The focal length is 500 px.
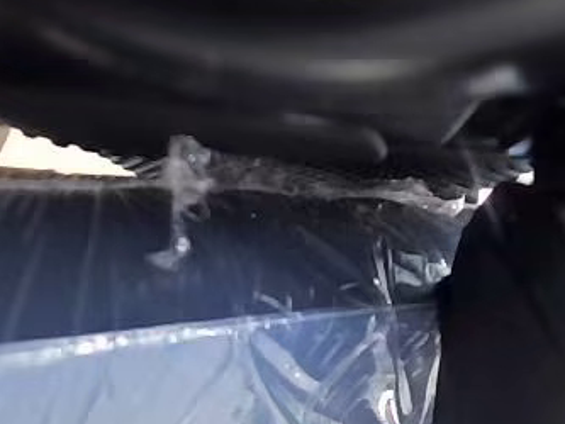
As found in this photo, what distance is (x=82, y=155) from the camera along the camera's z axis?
0.199 metres

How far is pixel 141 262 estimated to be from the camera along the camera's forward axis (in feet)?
0.215

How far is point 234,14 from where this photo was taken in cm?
4.8

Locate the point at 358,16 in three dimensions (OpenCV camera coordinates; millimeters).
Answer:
(7, -17, 48)

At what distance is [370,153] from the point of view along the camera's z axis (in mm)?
69

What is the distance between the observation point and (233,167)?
74 mm

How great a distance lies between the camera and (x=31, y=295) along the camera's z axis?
0.061 metres

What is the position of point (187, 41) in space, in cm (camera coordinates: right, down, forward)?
(-0.9, -1.6, 5.0)

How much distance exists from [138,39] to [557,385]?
5.7cm

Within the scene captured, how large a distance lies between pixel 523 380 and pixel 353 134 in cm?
3.7

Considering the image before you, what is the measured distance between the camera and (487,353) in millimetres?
64

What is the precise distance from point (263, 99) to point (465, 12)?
0.071 ft

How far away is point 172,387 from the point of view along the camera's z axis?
6.2 cm

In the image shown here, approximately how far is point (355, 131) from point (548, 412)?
0.134 ft

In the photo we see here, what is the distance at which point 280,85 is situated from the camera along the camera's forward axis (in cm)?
5.4

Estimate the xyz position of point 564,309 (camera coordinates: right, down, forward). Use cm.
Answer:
(3.1, 1.1, 5.3)
